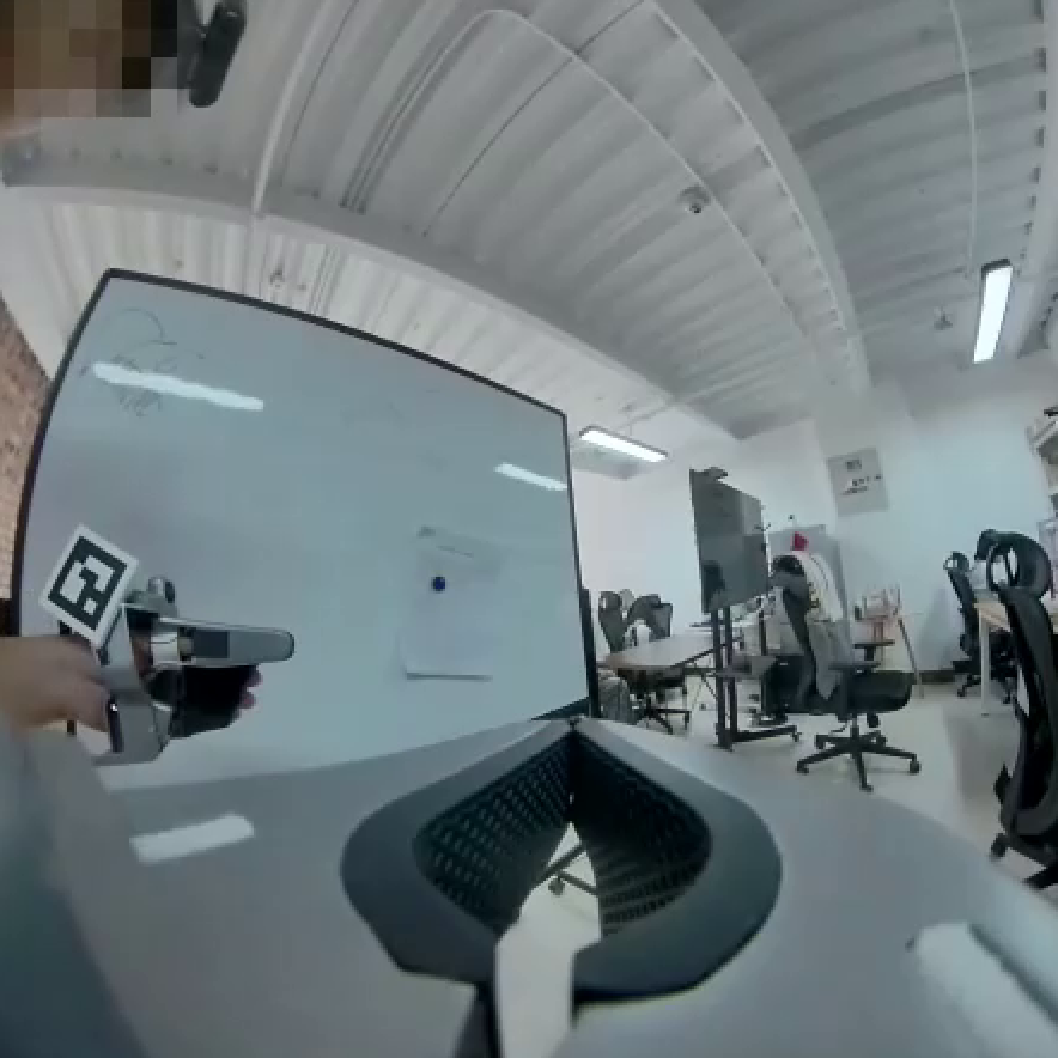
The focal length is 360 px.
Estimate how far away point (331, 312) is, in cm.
177.9
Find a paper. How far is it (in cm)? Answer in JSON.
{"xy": [451, 637], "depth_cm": 72.7}
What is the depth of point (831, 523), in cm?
287.5
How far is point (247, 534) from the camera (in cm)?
47.8
